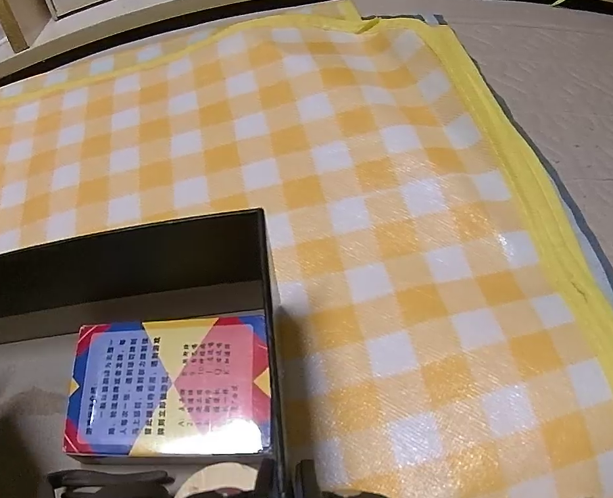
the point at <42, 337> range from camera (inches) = 8.5
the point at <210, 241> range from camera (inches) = 7.2
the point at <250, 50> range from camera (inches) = 12.4
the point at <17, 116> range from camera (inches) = 12.2
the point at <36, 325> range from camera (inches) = 8.2
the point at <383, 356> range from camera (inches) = 7.8
